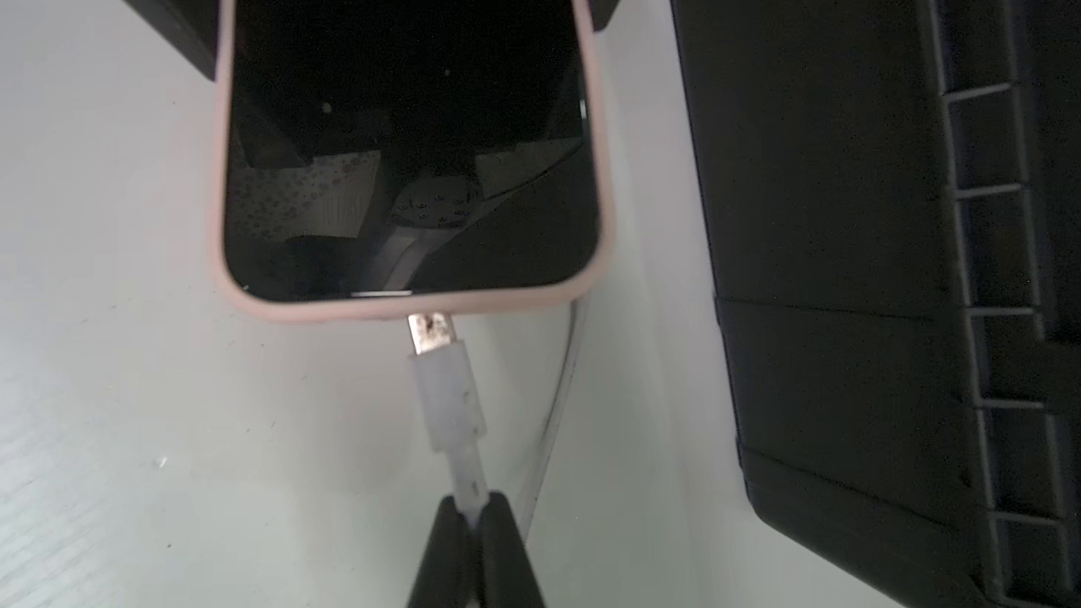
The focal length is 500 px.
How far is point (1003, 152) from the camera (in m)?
0.14
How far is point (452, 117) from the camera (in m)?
0.09
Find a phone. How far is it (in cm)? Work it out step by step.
Location: (412, 157)
Edge pixels: (218, 61), (596, 61)
Span in the image = 596 - 218 = 378 px
Physical span ≈ 6.7 cm
Depth = focal length × physical span / span in the image = 500 × 6.7 / 378 = 8.9 cm
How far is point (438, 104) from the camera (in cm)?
8.8
